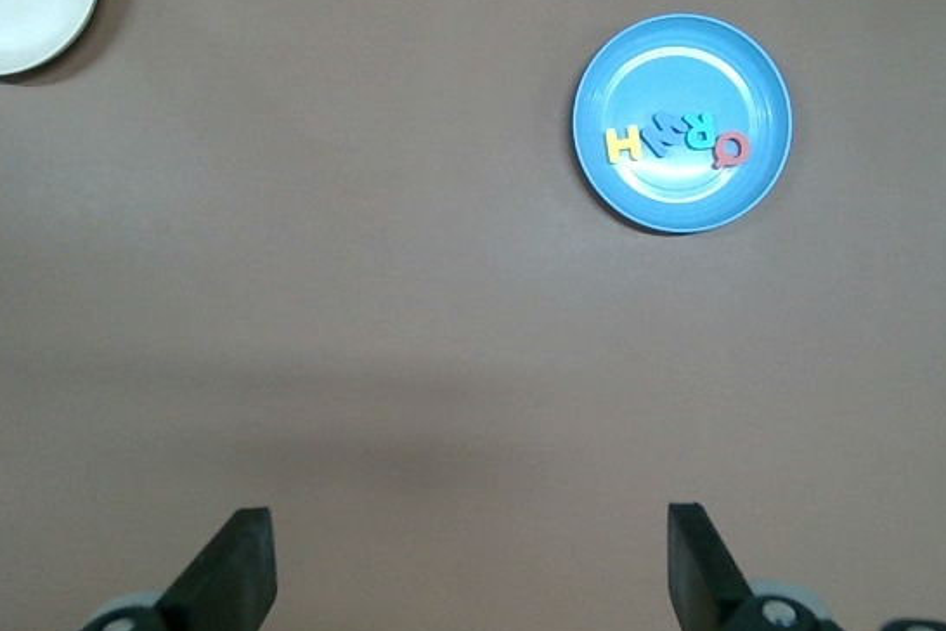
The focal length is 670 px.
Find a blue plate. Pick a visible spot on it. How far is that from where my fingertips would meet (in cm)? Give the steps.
Where the fingertips would meet: pixel (472, 513), depth ≈ 16.4 cm
Blue plate: pixel (683, 120), depth ≈ 61.8 cm
Ahead = object depth − fingertip depth = 61.8 − 16.4 = 45.4 cm
Right of the fingertips ≈ 16.5 cm
Down from the fingertips ≈ -19.8 cm
Straight-line distance = √(ahead² + right² + down²) = √(45.4² + 16.5² + (-19.8)²) = 52.2 cm
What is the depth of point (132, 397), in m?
0.623
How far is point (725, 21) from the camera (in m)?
0.625
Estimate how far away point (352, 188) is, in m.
0.625
